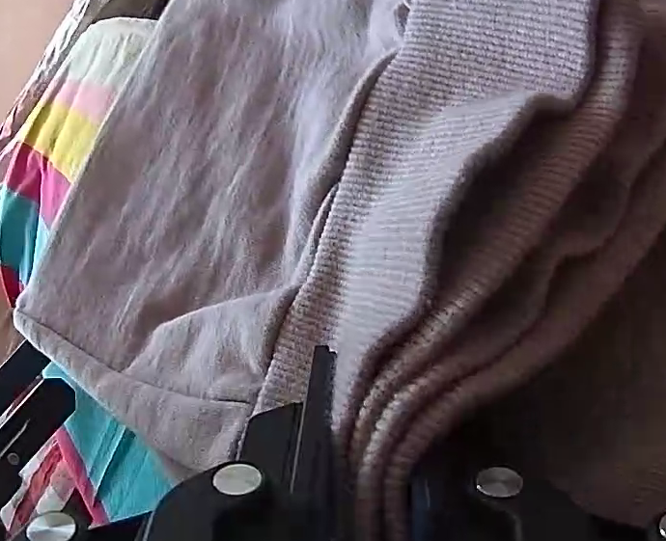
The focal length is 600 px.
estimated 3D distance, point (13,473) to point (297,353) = 15.7 centimeters
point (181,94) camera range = 23.6 centimeters
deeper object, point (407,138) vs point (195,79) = Point (195,79)
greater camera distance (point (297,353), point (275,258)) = Point (275,258)
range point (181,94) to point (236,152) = 5.1 centimeters
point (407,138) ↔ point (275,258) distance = 6.2 centimeters
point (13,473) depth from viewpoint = 20.6 centimeters
